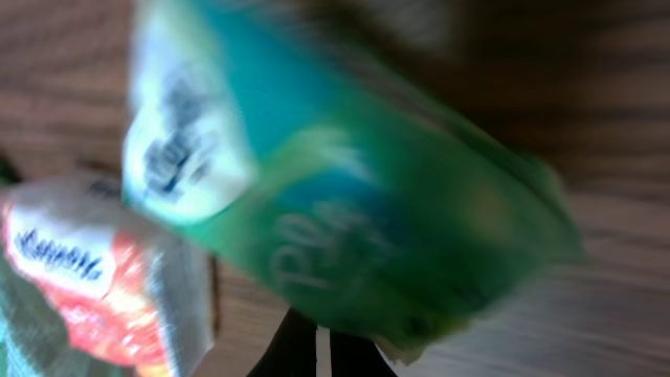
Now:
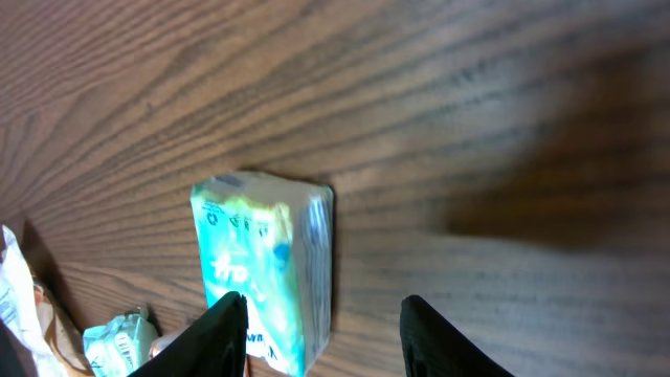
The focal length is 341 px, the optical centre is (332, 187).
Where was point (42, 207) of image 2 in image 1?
out of view
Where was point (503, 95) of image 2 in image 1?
out of view
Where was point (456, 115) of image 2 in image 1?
out of view
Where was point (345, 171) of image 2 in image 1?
out of view
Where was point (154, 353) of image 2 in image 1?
[4, 214]
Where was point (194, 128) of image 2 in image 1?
out of view
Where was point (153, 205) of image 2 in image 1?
out of view
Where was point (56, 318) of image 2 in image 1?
out of view
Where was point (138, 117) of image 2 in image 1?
out of view
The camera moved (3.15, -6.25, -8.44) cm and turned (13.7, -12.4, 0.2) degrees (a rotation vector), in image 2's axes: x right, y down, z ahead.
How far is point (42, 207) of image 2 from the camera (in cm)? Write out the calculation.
Same point in image 1: out of view, so can't triangulate
Depth ≈ 28.0 cm
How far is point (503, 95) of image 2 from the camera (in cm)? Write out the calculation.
Same point in image 1: out of view, so can't triangulate
Depth ≈ 9.2 cm
